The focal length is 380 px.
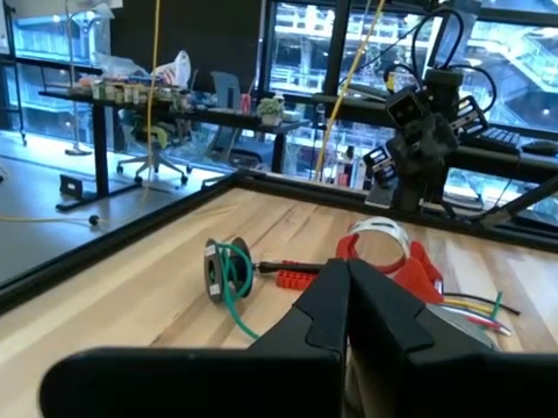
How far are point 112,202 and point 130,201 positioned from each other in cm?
13.6

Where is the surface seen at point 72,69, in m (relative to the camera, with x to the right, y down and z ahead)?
(-1.970, -1.342, 3.732)

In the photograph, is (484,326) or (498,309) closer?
(484,326)

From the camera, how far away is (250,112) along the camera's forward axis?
89.78 inches

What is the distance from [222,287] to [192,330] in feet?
0.17

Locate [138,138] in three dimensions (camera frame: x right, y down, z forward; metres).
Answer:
(-1.280, -0.646, 3.551)

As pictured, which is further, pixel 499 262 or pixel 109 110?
pixel 109 110

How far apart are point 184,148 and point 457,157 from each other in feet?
9.71

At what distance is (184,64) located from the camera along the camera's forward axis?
326.0 centimetres

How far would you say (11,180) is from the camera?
3269 mm

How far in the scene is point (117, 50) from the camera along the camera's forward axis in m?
3.53

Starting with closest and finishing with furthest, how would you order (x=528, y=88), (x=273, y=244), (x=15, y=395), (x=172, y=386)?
(x=172, y=386)
(x=15, y=395)
(x=273, y=244)
(x=528, y=88)

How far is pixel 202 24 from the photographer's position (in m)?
3.34

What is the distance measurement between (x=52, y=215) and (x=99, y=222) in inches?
13.76

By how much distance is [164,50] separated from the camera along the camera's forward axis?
11.386 ft

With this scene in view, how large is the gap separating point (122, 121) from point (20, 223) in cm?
138.4

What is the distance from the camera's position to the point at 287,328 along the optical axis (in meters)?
0.07

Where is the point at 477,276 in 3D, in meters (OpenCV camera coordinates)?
(0.295, 0.101, 0.537)

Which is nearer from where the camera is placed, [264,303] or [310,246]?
[264,303]

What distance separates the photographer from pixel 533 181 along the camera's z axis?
37.27 inches

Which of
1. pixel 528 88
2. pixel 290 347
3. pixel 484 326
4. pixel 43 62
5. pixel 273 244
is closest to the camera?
pixel 290 347

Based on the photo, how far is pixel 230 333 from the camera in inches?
14.75

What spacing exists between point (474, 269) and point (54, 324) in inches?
21.59
